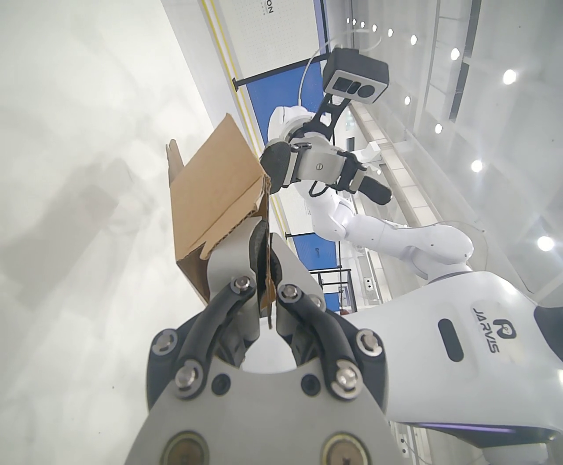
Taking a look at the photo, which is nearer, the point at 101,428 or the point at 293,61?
the point at 101,428

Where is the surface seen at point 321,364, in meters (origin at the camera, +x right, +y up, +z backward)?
(0.016, -0.038, -0.062)

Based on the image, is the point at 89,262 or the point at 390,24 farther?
the point at 390,24

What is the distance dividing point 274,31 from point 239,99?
850 millimetres

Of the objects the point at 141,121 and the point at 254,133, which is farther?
the point at 254,133

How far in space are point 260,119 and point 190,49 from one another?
1.42 m

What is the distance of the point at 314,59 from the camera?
2.36 meters

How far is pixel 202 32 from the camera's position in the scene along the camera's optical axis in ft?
6.29

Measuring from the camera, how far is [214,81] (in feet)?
6.86

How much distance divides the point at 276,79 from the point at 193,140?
274.7 cm

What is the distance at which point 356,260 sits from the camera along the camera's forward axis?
5.46 m

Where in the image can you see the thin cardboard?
[210, 198]

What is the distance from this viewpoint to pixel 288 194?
4048 millimetres

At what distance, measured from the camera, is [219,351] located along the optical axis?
0.236 feet

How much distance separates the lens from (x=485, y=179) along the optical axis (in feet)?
11.36

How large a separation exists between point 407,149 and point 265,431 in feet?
22.05

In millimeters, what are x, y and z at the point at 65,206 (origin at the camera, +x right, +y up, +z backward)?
(-207, 30, -202)

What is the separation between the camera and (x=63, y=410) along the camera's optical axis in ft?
0.56
